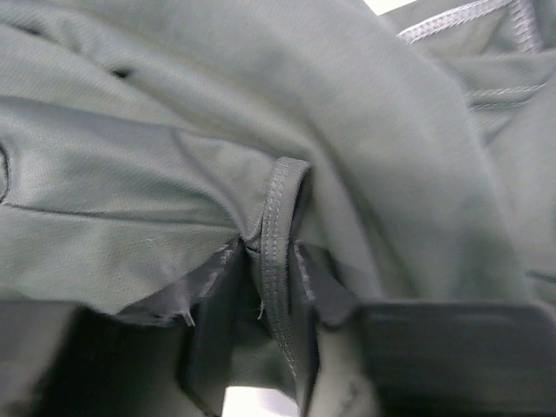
the spot at pixel (461, 174) camera distance (mm) = 134
the spot at pixel (362, 154) z-depth (mm) = 139
straight-line distance the spot at pixel (182, 199) to the spot at pixel (461, 174) (mm) = 113
viewer distance to the spot at pixel (34, 65) (mm) = 144
3D distance between the spot at pixel (82, 69) and the spot at pixel (197, 165) (mm) = 66
